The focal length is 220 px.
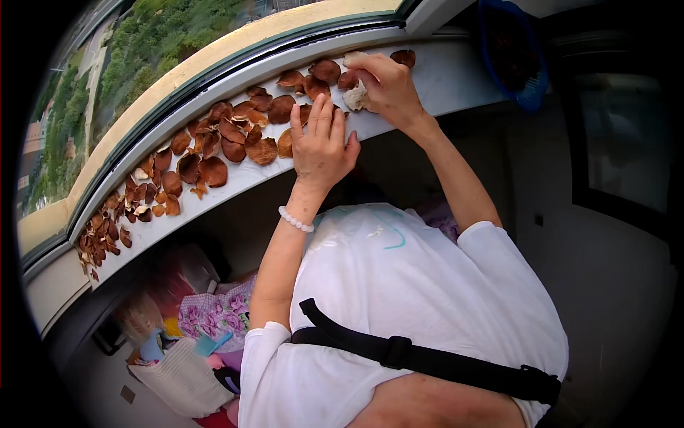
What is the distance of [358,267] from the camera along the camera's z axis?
268mm

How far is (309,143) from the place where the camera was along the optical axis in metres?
0.282

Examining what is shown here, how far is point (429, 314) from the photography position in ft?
0.583

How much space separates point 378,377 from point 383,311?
0.223ft

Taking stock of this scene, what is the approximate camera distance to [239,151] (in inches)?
11.49

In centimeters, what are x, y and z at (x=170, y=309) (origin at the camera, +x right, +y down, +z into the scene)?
(-90.9, 47.2, 72.5)

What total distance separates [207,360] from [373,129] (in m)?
1.245

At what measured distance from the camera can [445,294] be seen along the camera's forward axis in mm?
199

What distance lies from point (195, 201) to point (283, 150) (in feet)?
0.597

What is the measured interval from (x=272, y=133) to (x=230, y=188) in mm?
113

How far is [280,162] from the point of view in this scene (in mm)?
324

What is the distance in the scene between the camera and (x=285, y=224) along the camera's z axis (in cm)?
32.2

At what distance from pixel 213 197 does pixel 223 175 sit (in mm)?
45

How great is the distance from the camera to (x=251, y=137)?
0.288 metres

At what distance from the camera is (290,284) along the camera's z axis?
31.1 cm

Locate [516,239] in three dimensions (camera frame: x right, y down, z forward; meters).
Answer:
(1.562, 0.239, 1.642)

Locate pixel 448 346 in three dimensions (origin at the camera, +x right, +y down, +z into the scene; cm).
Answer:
(8.0, 11.0, 14.6)

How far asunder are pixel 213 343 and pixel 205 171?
3.000 ft
